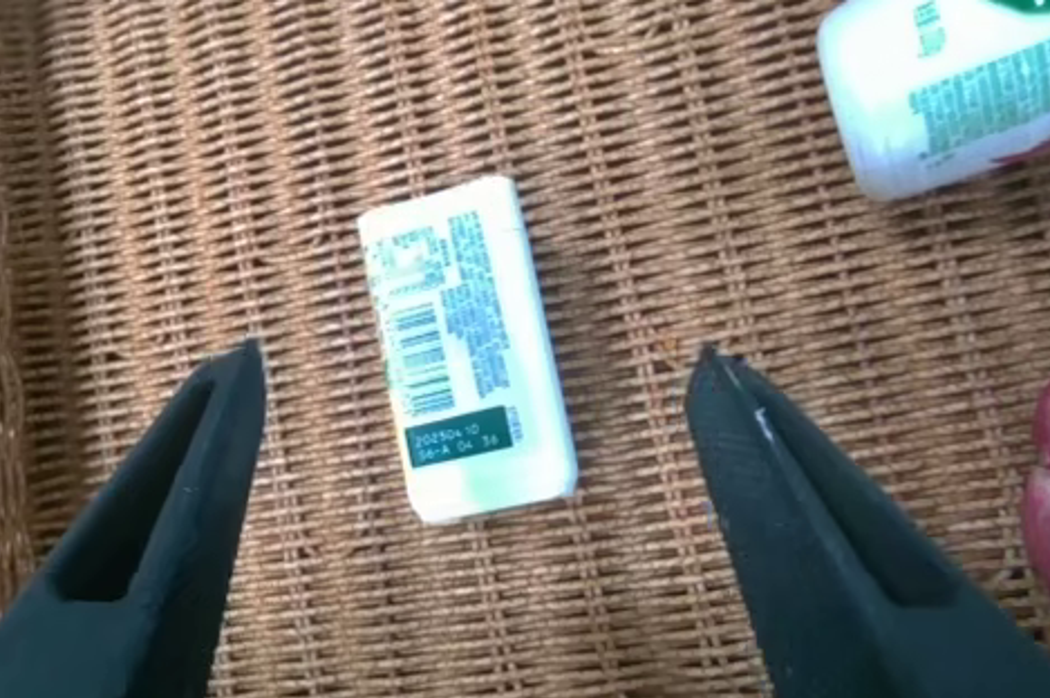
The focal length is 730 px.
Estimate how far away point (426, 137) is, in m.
0.233
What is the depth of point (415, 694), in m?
0.214
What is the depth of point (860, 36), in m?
0.167
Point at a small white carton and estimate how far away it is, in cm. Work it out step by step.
Location: (469, 347)
Opposite edges: (433, 196), (499, 511)
Apparent size = √((499 - 433)² + (511 - 196)²) = 322 px
Actual size ≈ 7.9 cm
Depth = focal length · actual size / apparent size = 730 · 7.9 / 322 = 17.9 cm
